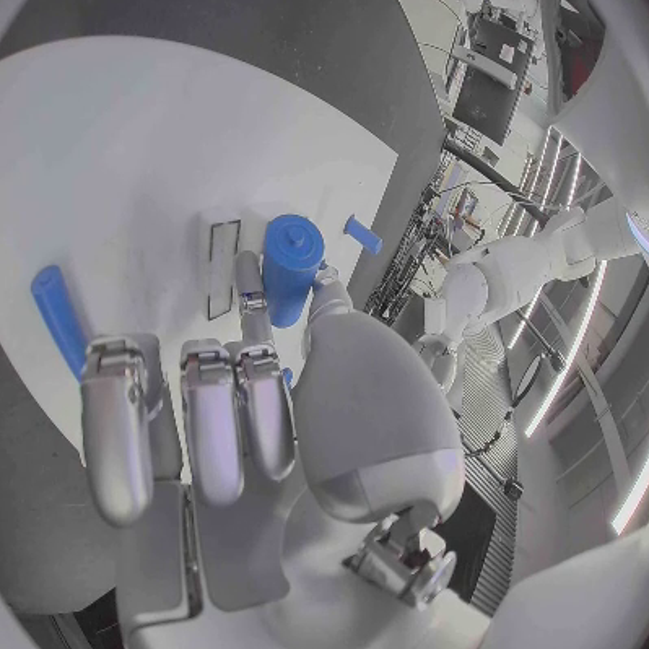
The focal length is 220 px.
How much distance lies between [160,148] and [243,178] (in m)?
0.049

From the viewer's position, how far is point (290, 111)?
106 mm

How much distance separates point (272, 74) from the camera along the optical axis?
8.5 centimetres

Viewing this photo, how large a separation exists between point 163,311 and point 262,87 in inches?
4.49

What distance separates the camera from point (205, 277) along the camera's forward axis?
115 millimetres

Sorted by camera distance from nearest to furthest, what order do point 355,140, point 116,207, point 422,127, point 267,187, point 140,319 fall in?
1. point 116,207
2. point 140,319
3. point 267,187
4. point 355,140
5. point 422,127

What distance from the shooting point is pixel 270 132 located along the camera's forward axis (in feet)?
0.342

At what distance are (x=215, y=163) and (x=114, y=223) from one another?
5.3 cm

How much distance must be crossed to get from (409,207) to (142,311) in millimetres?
558

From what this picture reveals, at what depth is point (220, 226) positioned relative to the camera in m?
0.104

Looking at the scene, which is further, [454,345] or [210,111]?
[454,345]

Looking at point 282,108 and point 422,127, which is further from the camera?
point 422,127

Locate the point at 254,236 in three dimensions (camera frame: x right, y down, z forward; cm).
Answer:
(-4.6, -4.7, 13.7)

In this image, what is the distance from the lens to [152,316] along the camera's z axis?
9.9 centimetres

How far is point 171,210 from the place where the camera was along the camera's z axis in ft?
0.269

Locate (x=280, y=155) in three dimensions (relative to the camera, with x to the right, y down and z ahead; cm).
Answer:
(-2.6, -8.4, 11.9)

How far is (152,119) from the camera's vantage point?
54 millimetres
